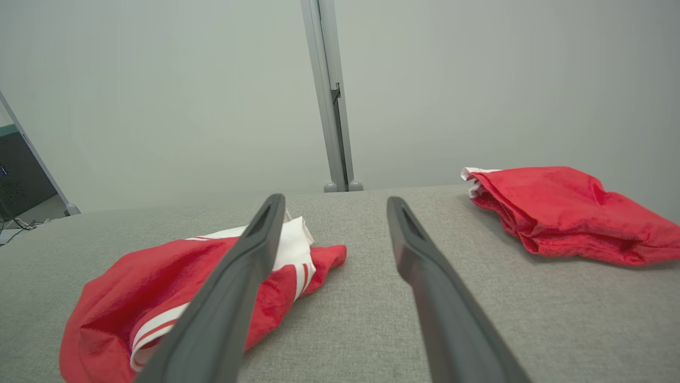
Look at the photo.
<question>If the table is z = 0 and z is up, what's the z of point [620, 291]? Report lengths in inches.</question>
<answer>Its height is 0.0 inches.</answer>
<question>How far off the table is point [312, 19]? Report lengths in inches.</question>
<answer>It's 10.8 inches up.</answer>
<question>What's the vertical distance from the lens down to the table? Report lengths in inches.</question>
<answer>The camera is at 7.4 inches.</answer>
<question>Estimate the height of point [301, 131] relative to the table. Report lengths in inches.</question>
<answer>Its height is 1.4 inches.</answer>
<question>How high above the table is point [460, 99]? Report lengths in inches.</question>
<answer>It's 3.1 inches up.</answer>
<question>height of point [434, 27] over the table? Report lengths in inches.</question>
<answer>Its height is 8.9 inches.</answer>
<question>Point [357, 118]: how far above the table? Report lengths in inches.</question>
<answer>Its height is 2.2 inches.</answer>
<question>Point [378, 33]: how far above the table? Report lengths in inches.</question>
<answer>Its height is 9.1 inches.</answer>
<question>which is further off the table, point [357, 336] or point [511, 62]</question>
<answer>Point [511, 62] is higher.</answer>
